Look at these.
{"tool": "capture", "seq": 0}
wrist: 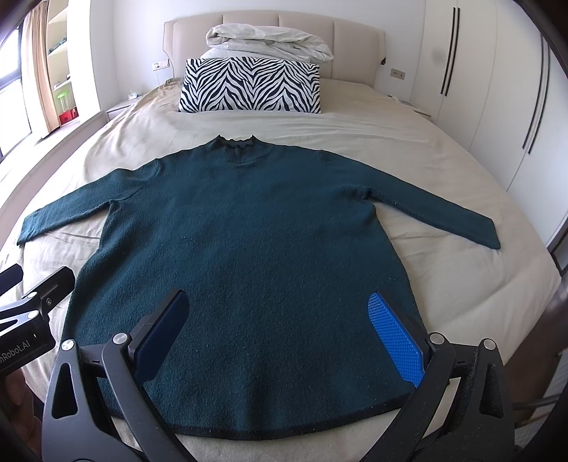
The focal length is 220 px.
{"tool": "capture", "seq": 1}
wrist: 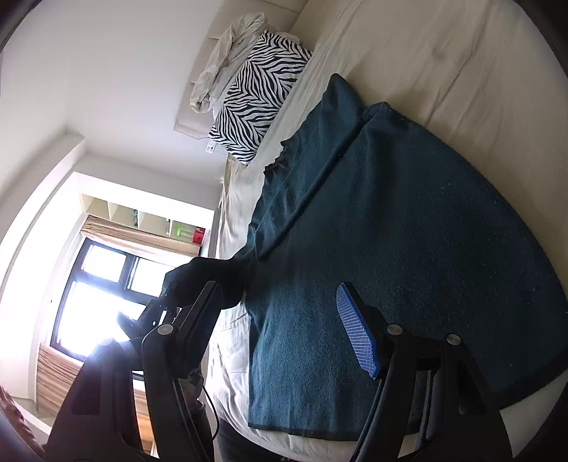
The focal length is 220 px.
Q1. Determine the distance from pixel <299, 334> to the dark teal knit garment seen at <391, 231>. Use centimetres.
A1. 19.0 cm

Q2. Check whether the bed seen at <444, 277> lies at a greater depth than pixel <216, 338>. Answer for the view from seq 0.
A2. yes

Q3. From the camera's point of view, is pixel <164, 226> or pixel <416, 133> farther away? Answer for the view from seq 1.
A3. pixel <164, 226>

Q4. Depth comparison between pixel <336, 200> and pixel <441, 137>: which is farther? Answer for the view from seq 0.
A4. pixel <441, 137>

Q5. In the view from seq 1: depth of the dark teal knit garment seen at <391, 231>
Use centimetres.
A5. 19.1 cm

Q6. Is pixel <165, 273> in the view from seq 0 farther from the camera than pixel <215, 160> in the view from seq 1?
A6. no

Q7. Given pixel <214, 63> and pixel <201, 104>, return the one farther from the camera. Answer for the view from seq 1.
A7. pixel <201, 104>

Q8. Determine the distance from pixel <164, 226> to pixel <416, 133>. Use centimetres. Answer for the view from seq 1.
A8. 298.4 cm

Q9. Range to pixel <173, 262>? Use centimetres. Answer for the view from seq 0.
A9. 26.4 cm

